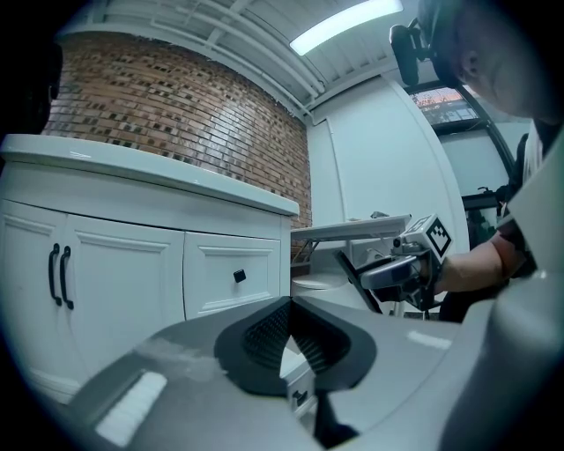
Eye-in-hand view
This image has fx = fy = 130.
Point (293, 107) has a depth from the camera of 1.48 m.
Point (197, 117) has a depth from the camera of 0.66 m.
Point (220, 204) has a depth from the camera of 0.33 m.
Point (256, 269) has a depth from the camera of 0.38 m.
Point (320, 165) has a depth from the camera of 1.42 m.
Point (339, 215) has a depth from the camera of 1.22 m.
